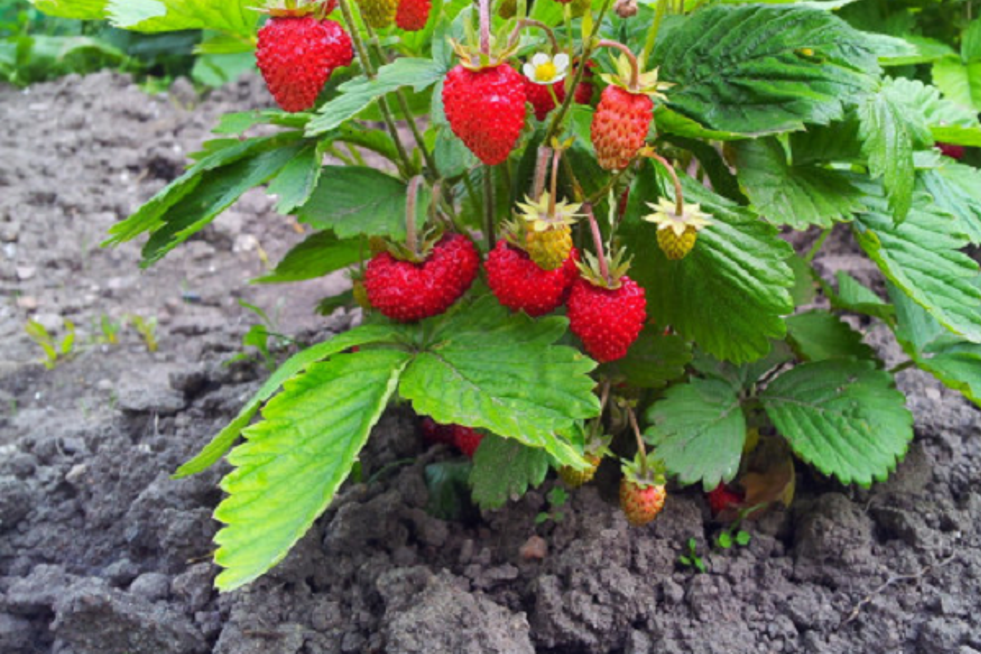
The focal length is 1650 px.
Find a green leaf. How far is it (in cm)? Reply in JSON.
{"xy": [298, 460], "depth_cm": 26.0}
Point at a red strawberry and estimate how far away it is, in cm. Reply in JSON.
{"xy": [422, 280], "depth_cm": 28.6}
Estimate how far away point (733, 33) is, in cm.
28.2
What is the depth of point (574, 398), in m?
0.269
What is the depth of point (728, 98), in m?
0.280
